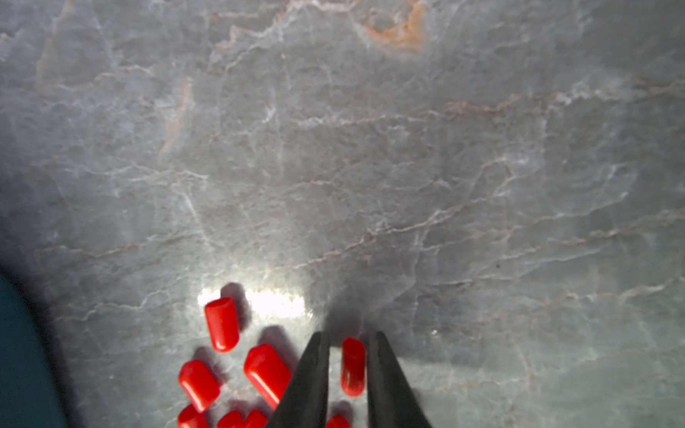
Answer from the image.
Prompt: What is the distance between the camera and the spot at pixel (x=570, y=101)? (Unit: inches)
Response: 2.9 in

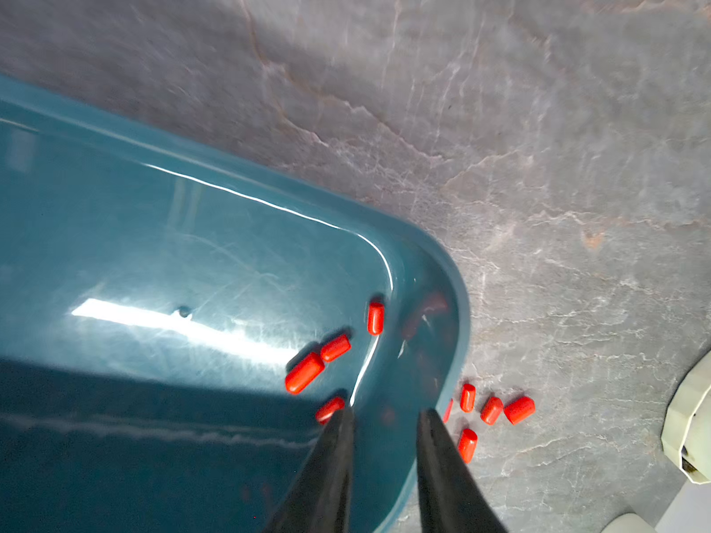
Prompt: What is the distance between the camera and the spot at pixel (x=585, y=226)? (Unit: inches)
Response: 7.8 in

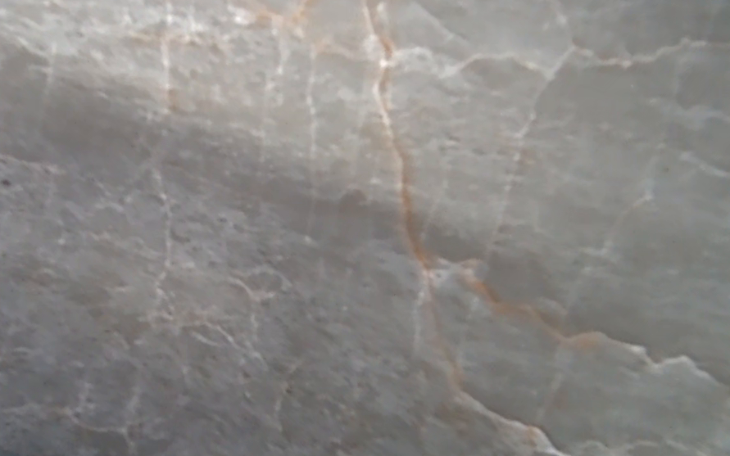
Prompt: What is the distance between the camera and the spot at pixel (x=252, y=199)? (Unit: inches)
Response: 3.9 in

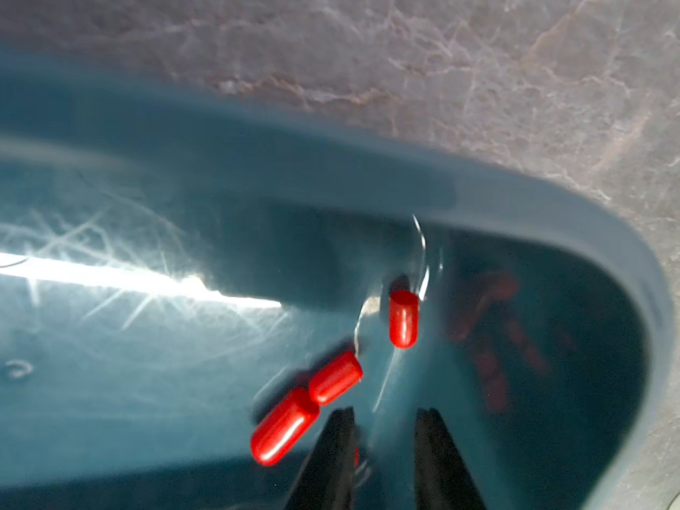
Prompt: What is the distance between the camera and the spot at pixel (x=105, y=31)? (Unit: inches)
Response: 2.9 in

